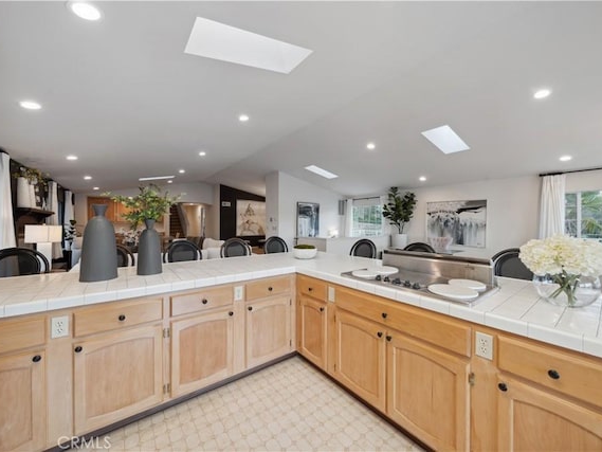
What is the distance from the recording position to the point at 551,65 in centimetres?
245

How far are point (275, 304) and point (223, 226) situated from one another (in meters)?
8.79

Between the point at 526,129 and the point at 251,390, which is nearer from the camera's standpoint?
the point at 251,390

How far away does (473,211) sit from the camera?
641 cm

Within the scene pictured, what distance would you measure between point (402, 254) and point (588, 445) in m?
1.33

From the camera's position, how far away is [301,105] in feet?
10.9

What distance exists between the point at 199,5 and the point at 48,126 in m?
2.61

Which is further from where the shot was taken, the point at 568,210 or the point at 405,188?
the point at 405,188

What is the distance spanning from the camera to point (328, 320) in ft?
6.95

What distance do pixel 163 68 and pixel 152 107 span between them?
0.86 metres

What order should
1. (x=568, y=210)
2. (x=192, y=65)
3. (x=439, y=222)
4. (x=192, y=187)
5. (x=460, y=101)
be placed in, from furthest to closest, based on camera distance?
(x=192, y=187), (x=439, y=222), (x=568, y=210), (x=460, y=101), (x=192, y=65)

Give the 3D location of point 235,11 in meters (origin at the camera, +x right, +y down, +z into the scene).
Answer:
(-0.39, -1.27, 1.58)

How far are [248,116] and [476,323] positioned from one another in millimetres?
3368

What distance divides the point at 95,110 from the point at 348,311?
10.2 ft

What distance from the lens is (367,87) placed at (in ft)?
9.74

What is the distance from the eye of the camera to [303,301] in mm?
2383

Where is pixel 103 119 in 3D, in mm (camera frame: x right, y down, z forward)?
(-2157, -1169, 2962)

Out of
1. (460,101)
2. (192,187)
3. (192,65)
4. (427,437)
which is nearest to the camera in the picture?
(427,437)

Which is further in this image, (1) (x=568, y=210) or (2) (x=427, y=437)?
(1) (x=568, y=210)

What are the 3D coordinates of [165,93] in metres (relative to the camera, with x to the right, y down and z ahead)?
(-1.29, -1.27, 2.58)

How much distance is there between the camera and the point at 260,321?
223 centimetres

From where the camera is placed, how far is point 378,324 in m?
1.71

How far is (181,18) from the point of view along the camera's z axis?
63.4 inches
